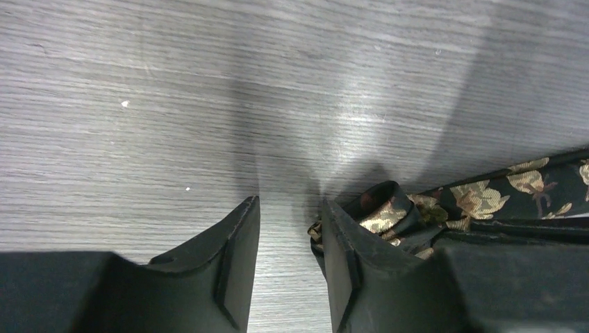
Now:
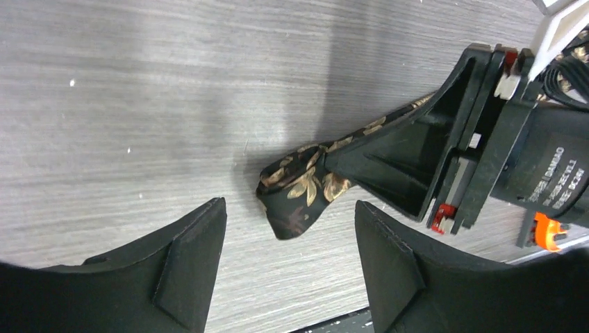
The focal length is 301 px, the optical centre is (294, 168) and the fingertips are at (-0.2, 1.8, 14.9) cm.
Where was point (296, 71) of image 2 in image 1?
[435, 106]
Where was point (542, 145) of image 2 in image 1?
out of view
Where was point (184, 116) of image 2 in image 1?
[262, 154]
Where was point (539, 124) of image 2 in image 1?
out of view
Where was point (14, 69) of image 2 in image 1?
[56, 80]
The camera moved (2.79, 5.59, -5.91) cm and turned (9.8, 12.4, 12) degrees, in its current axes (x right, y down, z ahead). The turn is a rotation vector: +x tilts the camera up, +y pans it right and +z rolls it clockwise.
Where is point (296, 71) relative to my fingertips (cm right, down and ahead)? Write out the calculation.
Match in image 1: (435, 106)
Lens distortion: small
Without the rotation = (435, 106) rotated by (-9.8, -12.4, -12) degrees = (351, 142)
Shift in y = 142 - 71 = 71 px
Pixels from centre = 142 - 168 = -26 px
Depth = (focal length * move down - pixels from centre * move ahead) / shift = (301 * 5.59 - (-26) * (-5.91)) / 71 = (1682.59 - 153.66) / 71 = 1528.93 / 71 = 21.5 cm
Right of the camera = (x - centre x) * depth / focal length = (296 - 294) * 21.5 / 301 = 0.1 cm
Down from the camera = (y - centre y) * depth / focal length = (71 - 168) * 21.5 / 301 = -6.9 cm
From the fingertips = (right, down, depth) - fingertips = (0.1, -6.9, 21.5) - (-0.2, 1.8, 14.9) = (0.3, -8.7, 6.6) cm
If I closed now, would that point be between the fingertips? no
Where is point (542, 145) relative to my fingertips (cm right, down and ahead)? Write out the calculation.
Match in image 1: out of view, so can't triangulate
Depth: about 14.4 cm
Right of the camera: about 12.1 cm
Down from the camera: about -1.1 cm
From the fingertips = (right, down, depth) - fingertips = (12.1, -1.1, 14.4) - (-0.2, 1.8, 14.9) = (12.3, -2.9, -0.5) cm
If I closed now, would that point be between the fingertips? no
